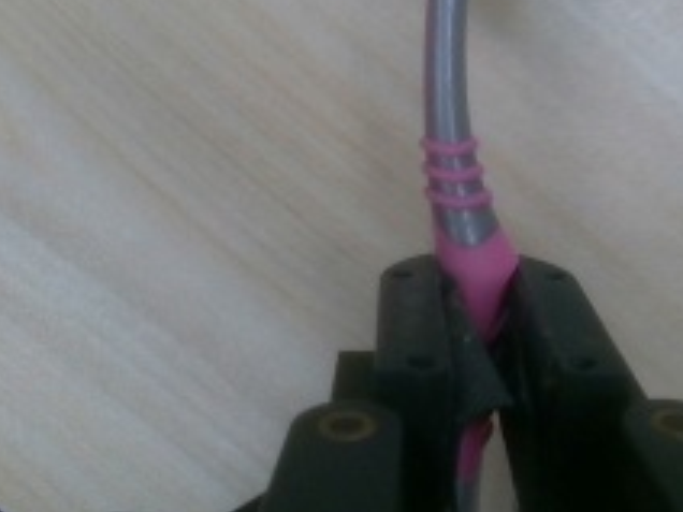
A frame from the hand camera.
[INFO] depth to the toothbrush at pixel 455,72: 9.4 cm.
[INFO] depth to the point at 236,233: 12.8 cm.
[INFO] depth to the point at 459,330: 8.5 cm.
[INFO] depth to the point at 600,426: 7.1 cm.
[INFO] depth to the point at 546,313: 8.3 cm.
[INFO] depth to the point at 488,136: 11.7 cm.
